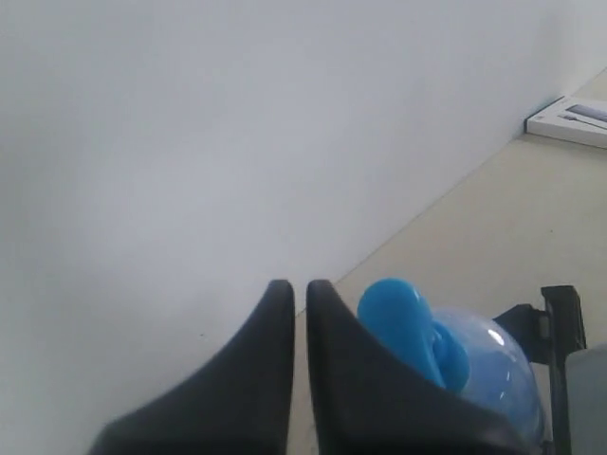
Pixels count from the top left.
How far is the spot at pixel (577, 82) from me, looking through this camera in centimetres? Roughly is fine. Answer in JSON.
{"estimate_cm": 84}
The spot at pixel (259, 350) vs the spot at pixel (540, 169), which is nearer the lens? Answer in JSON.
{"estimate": "spot at pixel (259, 350)"}
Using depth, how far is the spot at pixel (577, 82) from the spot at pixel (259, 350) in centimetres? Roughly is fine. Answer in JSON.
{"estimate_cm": 94}
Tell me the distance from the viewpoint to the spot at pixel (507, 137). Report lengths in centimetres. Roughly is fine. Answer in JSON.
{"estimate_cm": 75}
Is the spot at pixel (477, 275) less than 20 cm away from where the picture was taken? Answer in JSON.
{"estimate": false}
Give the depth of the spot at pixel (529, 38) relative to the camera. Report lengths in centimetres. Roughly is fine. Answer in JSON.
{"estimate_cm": 69}
